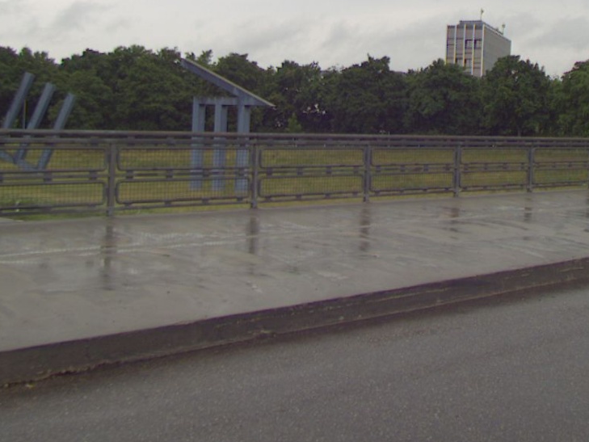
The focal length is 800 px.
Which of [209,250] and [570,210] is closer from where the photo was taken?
[209,250]

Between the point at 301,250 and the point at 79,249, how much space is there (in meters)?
2.22

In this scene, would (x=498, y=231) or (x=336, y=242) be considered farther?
(x=498, y=231)

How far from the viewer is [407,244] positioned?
9.12m

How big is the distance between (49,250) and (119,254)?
0.65m

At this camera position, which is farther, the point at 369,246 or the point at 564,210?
the point at 564,210

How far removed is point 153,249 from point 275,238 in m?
1.51

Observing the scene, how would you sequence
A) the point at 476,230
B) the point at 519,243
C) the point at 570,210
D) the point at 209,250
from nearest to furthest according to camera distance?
the point at 209,250, the point at 519,243, the point at 476,230, the point at 570,210

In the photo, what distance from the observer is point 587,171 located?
656 inches

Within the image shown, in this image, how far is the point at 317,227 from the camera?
10050mm

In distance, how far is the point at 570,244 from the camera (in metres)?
9.42

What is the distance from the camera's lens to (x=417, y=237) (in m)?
9.43

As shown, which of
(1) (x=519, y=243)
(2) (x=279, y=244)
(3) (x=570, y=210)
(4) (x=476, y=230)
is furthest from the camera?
(3) (x=570, y=210)

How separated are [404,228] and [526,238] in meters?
1.48

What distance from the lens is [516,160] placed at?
1513cm

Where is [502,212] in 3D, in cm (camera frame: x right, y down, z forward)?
(317, -13, 1210)

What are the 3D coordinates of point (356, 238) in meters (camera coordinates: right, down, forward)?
(0.72, 0.19, 9.21)

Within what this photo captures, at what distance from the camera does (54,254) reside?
760 cm

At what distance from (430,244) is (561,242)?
1.68 metres

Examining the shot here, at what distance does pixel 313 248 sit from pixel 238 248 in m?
0.82

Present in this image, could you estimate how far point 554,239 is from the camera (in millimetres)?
9617

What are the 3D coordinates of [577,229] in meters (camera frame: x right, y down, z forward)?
(3.79, 0.10, 10.66)

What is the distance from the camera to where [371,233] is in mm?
9596
